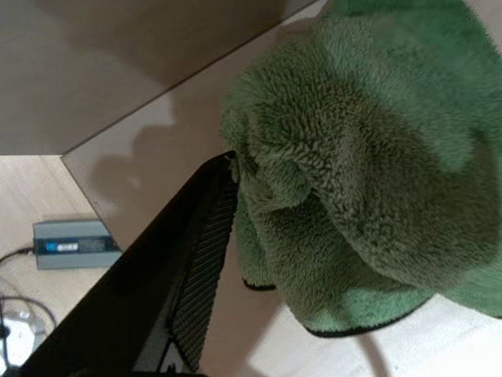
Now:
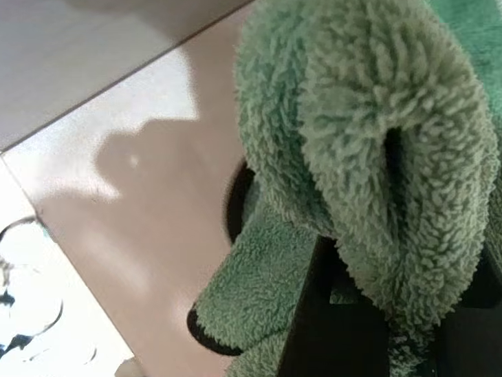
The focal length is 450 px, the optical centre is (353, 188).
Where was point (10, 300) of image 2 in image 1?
[5, 331]
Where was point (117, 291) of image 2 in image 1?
hidden
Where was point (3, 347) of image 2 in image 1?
out of view
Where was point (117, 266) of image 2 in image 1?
hidden
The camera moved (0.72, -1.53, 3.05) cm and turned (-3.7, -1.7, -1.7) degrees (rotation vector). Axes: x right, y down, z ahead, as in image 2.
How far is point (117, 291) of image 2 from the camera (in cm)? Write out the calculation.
In image 1: hidden, so can't triangulate
Estimated depth ≈ 18.7 cm
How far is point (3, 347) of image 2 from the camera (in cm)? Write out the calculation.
In image 1: out of view, so can't triangulate
Estimated depth ≈ 76.8 cm
